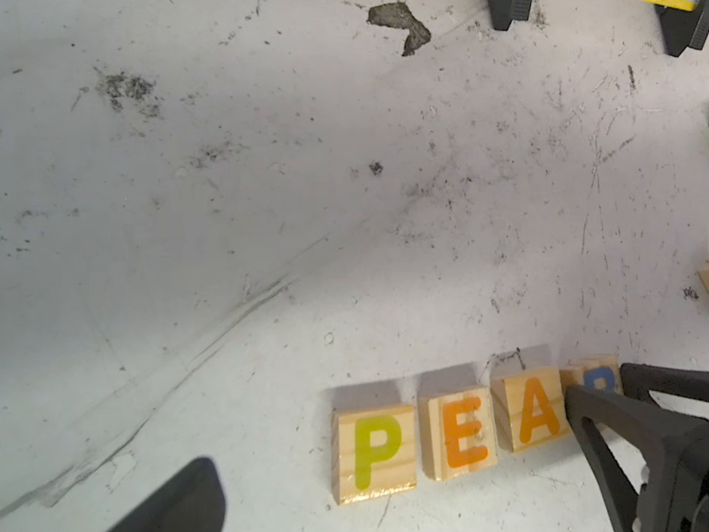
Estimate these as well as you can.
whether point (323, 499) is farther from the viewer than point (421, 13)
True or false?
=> false
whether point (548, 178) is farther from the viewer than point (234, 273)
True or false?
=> true
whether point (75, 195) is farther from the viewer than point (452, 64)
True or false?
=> false
